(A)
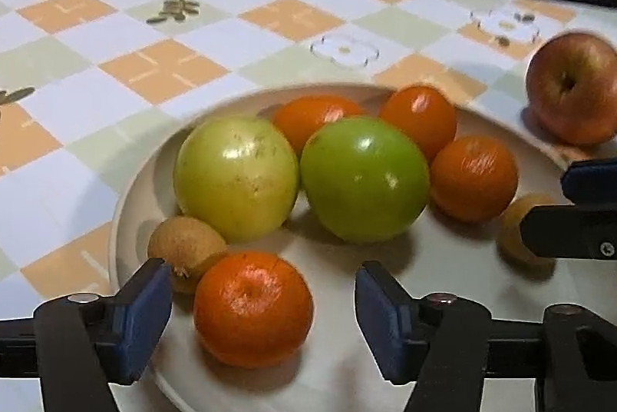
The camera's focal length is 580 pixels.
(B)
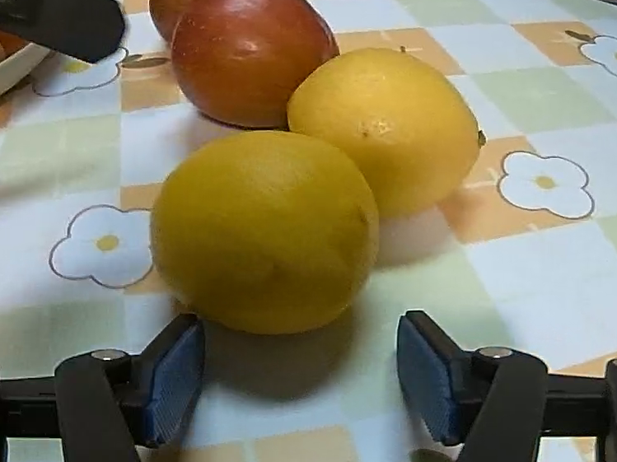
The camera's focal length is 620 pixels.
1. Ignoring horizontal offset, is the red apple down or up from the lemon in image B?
Up
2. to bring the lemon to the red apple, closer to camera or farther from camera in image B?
Farther
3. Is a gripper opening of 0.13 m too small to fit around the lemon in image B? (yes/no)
No
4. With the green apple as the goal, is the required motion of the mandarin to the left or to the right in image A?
Right
